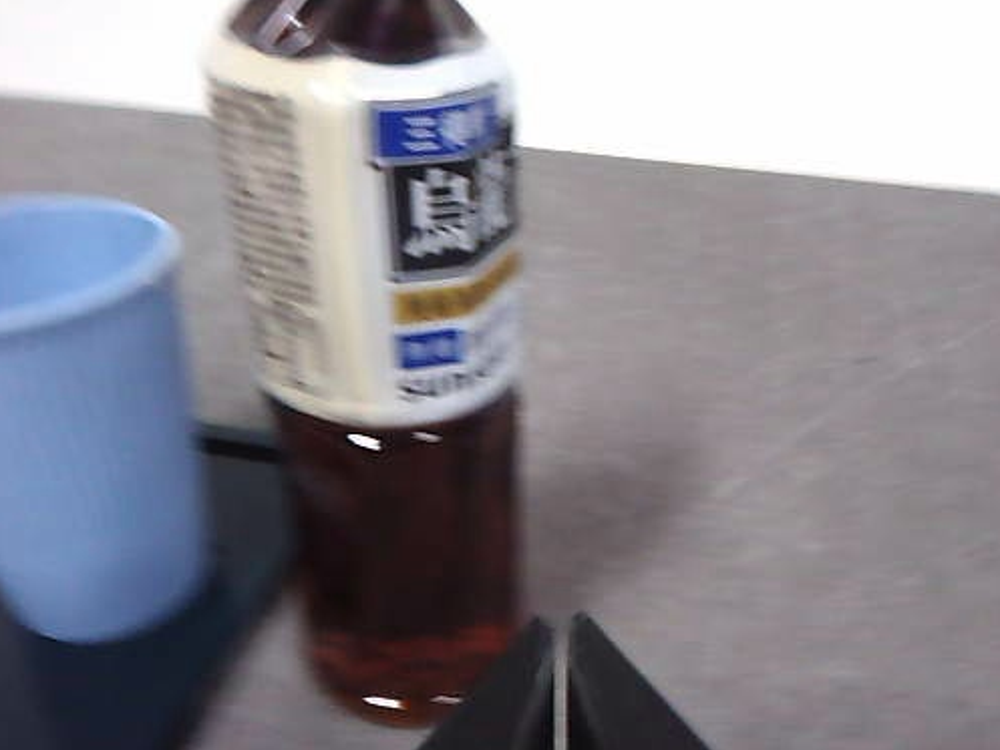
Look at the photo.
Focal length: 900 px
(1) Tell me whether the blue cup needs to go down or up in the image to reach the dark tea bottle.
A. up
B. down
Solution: A. up
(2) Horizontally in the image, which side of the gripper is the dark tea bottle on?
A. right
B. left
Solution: B. left
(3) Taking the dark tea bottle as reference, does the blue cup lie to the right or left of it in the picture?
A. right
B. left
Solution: B. left
